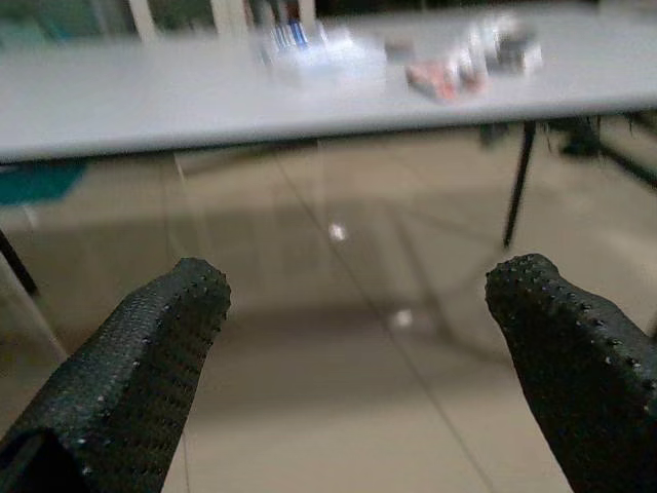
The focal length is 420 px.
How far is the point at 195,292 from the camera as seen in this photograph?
0.272ft

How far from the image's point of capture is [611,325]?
6.8cm

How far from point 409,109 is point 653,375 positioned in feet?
1.476

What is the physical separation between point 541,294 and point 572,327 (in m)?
0.011

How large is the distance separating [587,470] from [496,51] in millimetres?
577

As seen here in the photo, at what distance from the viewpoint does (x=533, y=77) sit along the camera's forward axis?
529 mm

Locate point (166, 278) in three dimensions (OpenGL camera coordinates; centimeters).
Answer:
(-3.4, -0.8, -8.6)

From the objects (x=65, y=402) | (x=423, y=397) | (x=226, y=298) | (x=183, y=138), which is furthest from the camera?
(x=423, y=397)

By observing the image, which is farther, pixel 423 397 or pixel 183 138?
pixel 423 397

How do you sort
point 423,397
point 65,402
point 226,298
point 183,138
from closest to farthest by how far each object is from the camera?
1. point 65,402
2. point 226,298
3. point 183,138
4. point 423,397

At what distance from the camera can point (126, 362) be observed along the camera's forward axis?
6.1cm

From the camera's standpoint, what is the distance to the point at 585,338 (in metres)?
0.069

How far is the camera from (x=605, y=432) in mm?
63

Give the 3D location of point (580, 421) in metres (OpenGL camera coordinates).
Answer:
(0.042, -0.030, -0.068)

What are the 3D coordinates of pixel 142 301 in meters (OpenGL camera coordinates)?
(-0.033, -0.011, -0.073)

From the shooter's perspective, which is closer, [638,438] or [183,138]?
[638,438]

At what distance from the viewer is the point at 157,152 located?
1.413 ft

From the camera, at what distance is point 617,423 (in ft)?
0.199

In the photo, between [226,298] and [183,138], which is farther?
[183,138]

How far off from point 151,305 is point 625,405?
0.076 meters

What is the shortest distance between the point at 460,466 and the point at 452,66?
723 millimetres

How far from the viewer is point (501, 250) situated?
4.236ft

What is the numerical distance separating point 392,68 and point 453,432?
2.324 ft
